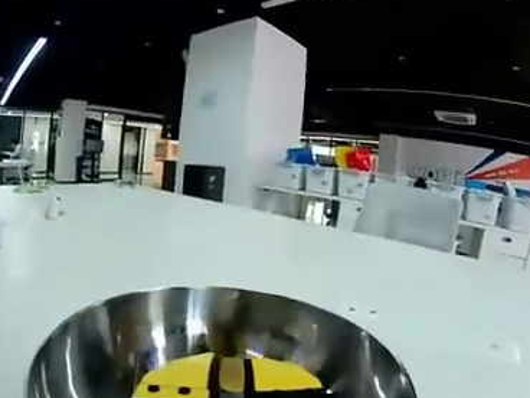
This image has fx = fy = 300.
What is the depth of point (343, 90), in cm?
485.0
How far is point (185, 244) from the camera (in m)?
0.67
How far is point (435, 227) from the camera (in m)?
1.06
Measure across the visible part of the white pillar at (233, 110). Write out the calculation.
Real span ~ 142.8 cm
Opposite edges: (182, 106), (303, 116)
Span in the image = sqrt((303 - 182)**2 + (116 - 106)**2) = 121 px
